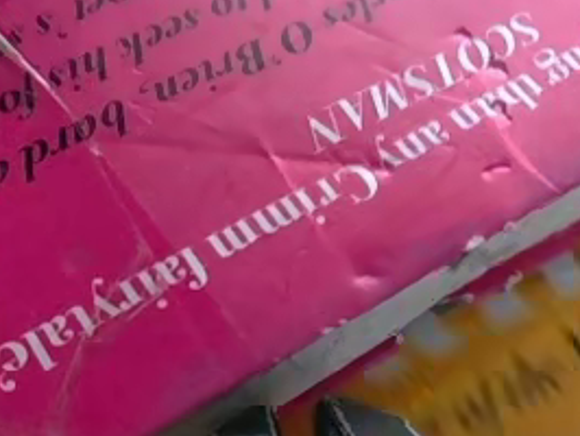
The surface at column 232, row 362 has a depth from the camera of 0.086 metres.
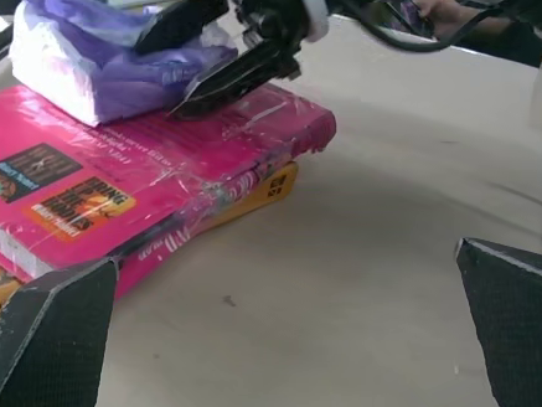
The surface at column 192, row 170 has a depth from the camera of 0.265 metres.
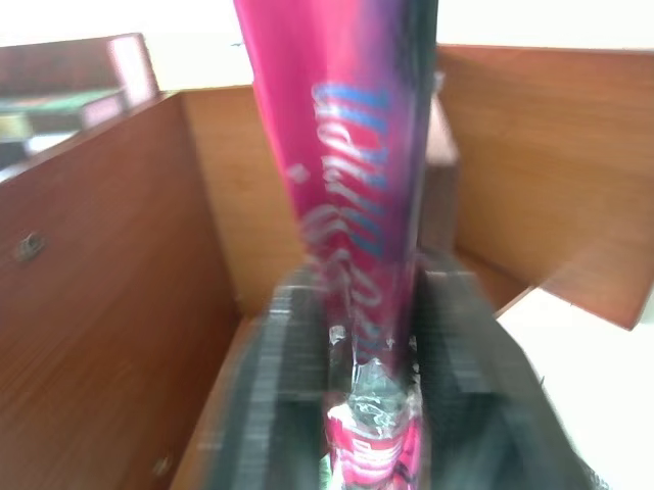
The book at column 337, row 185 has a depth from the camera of 0.058 metres.
